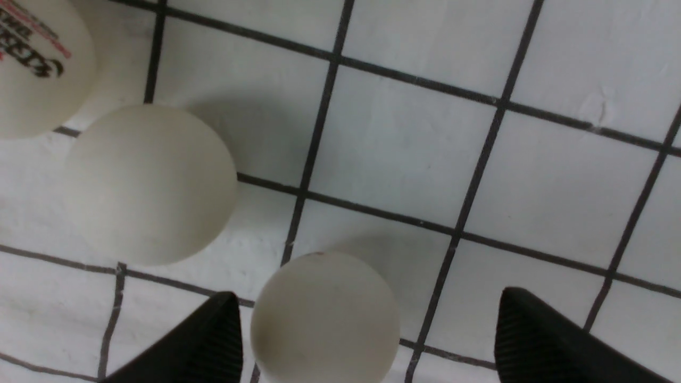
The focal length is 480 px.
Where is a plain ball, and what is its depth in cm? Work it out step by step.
Position in the image: (150, 173)
Edge pixels: (150, 105), (150, 264)
Span in the image = 264 - 105 = 159 px
True span: about 3.8 cm
Distance from the camera = focal length * true span / span in the image = 480 * 3.8 / 159 = 11.5 cm
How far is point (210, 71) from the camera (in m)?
0.134
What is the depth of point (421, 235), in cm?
14.5
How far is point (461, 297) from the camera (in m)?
0.149
